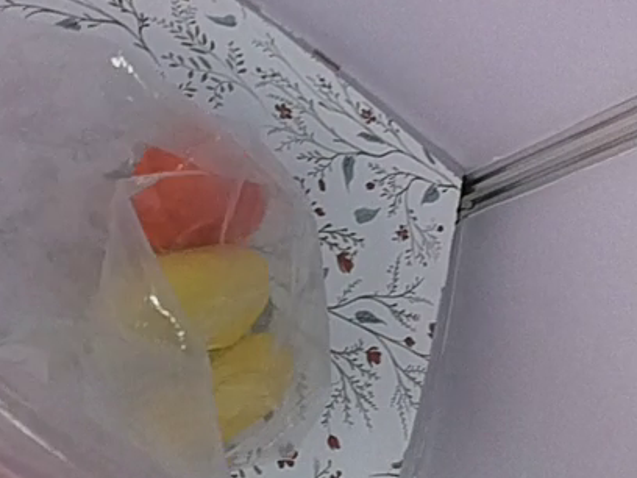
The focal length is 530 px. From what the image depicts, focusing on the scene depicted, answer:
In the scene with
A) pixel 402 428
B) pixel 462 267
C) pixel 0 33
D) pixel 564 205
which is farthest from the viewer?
pixel 462 267

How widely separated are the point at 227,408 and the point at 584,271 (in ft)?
1.027

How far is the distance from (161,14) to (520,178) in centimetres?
37.2

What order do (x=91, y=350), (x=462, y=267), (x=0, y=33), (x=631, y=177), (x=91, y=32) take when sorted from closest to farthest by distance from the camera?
(x=91, y=350)
(x=0, y=33)
(x=91, y=32)
(x=631, y=177)
(x=462, y=267)

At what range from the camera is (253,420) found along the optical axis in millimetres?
302

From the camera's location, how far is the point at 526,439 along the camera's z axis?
37.0 cm

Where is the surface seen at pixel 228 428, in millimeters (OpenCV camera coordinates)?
(-51, 110, 292)

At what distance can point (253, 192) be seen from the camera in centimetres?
35.6

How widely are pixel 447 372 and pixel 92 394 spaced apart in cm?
31.0

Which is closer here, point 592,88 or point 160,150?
point 160,150

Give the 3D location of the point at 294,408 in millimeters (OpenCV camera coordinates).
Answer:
(-15, 112, 339)

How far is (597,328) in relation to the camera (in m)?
0.377

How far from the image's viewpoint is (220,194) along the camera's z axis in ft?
1.094

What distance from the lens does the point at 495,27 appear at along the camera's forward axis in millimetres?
406

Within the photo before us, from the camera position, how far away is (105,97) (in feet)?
1.060

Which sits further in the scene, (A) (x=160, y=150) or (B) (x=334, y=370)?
(B) (x=334, y=370)

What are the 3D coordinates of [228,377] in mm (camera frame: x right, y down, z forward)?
(-51, 78, 292)

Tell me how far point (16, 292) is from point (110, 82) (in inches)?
6.11

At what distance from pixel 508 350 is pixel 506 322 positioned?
0.029 metres

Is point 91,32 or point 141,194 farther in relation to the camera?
point 91,32

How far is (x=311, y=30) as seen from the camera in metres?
0.460

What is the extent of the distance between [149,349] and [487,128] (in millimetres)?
386

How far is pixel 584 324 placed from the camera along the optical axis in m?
0.388
